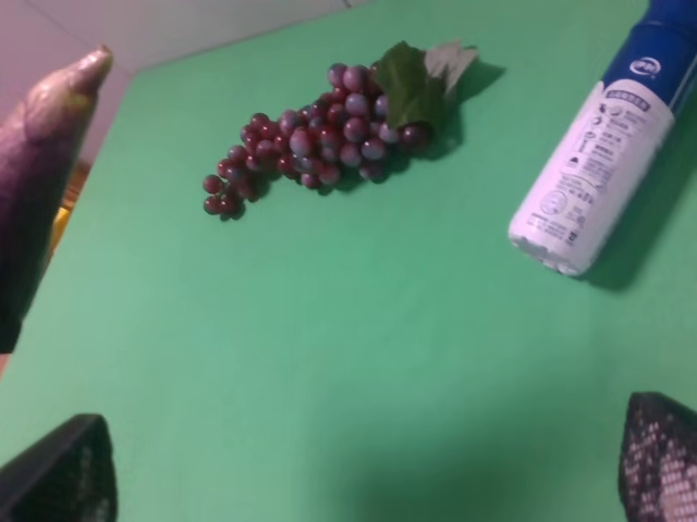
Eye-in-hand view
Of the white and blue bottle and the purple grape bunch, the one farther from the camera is the purple grape bunch.
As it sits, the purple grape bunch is 64 mm tall.
